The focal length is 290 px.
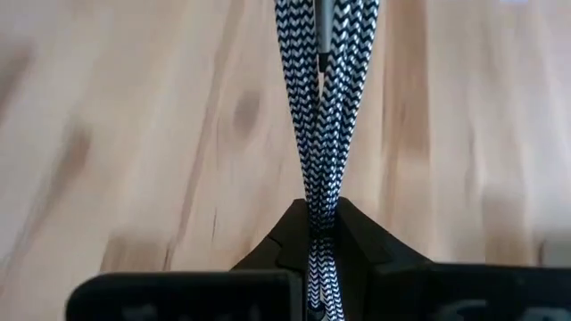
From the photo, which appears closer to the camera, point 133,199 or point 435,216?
point 133,199

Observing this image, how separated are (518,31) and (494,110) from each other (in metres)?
0.109

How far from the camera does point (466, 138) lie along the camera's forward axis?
9.79 inches

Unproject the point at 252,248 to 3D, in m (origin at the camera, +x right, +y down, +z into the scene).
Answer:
(-0.026, 0.059, 0.192)

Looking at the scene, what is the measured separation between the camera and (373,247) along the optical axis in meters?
0.067

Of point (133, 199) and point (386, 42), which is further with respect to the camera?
point (386, 42)

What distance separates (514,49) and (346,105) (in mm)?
319

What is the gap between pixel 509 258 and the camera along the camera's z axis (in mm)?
223

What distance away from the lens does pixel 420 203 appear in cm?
22.3

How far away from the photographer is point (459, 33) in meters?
0.285

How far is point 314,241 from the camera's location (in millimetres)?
90

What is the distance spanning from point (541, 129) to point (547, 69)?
73 mm

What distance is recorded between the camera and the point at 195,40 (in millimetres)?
231

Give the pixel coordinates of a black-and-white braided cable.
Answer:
(323, 106)

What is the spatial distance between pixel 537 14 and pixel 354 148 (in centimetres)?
27.9

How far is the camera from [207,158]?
0.669 feet

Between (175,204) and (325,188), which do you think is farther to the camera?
(175,204)

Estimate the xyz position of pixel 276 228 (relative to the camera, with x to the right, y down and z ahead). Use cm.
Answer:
(-0.4, 1.9, 7.9)
